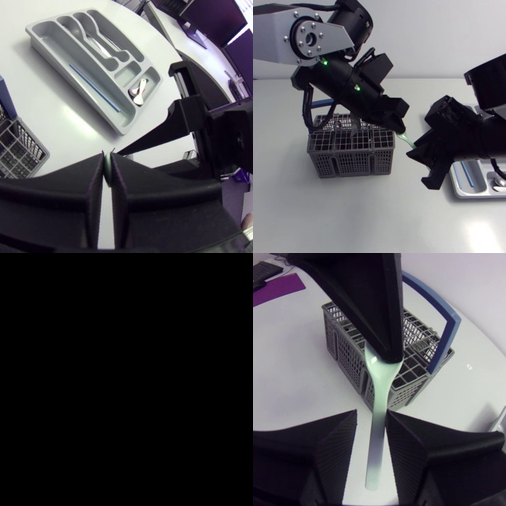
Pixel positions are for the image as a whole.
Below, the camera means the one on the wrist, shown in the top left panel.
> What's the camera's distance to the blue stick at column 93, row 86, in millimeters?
I'd say 384 mm.
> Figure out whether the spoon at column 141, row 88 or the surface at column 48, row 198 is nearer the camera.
That's the surface at column 48, row 198.
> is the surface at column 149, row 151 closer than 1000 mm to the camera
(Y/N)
Y.
